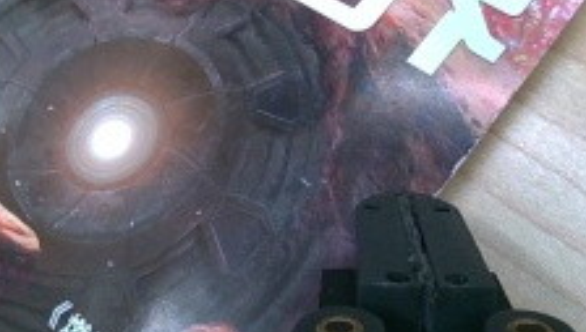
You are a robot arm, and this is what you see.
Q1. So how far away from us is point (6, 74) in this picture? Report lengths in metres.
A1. Around 0.146 m

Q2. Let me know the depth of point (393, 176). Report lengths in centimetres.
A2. Around 11.5 cm

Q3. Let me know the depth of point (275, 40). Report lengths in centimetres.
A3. Around 13.3 cm

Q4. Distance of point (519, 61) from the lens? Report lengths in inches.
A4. Around 4.6 in

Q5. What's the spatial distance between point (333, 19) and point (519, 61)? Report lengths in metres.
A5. Around 0.042 m

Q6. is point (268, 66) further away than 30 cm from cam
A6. No

